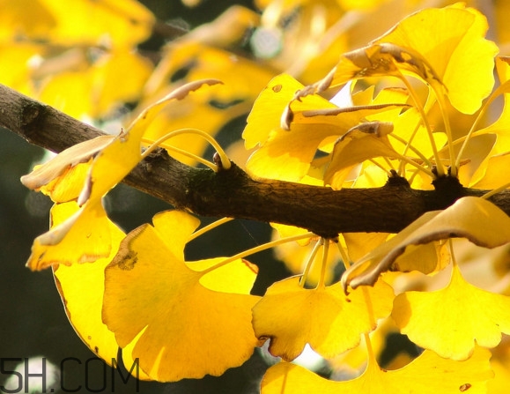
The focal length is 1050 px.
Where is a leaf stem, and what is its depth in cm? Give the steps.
Pixel: (258, 249)
Edge pixels: (201, 271), (313, 233)
Size in the image = sqrt((313 - 201)^2 + (271 - 233)^2) = 118 px
Physical size: about 3.8 cm
Depth = focal length * physical size / size in the image = 1050 * 3.8 / 118 = 33.8 cm
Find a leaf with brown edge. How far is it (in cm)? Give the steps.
Pixel: (427, 55)
Edge pixels: (297, 94), (496, 50)
Size in the image = sqrt((496 - 297)^2 + (94 - 50)^2) = 204 px
Physical size: about 6.1 cm
Depth = focal length * physical size / size in the image = 1050 * 6.1 / 204 = 31.4 cm
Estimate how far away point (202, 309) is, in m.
0.335
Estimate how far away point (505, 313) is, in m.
0.320
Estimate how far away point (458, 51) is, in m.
0.326
